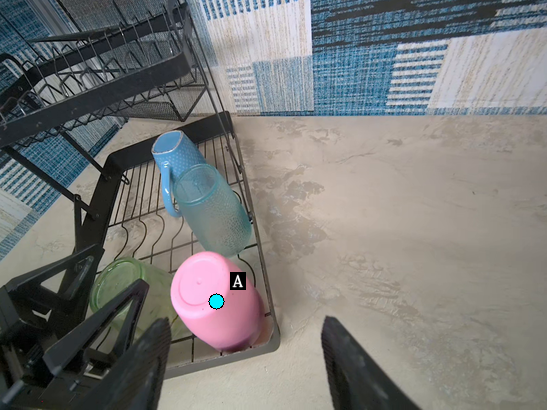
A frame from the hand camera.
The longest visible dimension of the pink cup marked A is 115 mm.
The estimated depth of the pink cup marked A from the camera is 201 mm.
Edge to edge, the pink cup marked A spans 70 mm.
